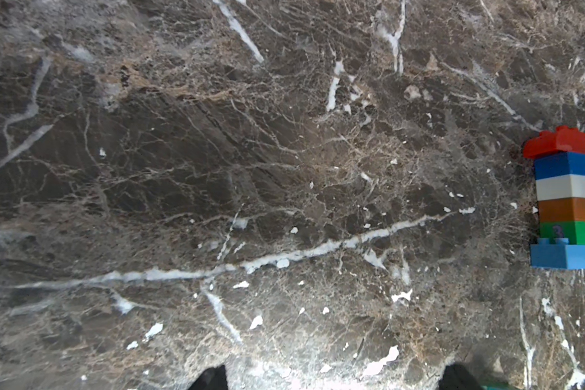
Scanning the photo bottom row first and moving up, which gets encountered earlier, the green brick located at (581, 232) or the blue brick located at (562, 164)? The green brick
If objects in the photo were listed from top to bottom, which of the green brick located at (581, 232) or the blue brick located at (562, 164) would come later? The green brick
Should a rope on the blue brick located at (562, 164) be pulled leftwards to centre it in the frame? Yes
